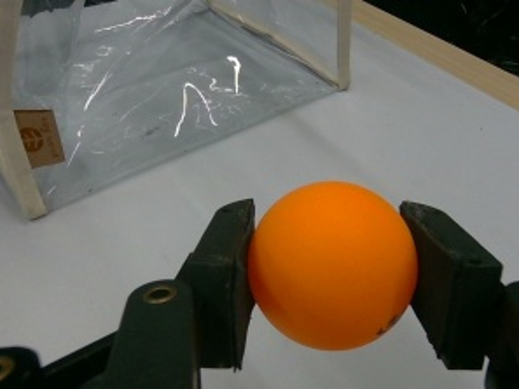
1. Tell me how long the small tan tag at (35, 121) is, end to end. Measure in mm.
29 millimetres
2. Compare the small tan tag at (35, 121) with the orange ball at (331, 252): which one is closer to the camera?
the orange ball
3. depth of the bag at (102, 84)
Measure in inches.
12.1 inches
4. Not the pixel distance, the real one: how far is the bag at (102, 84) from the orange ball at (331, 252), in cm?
30.7 centimetres
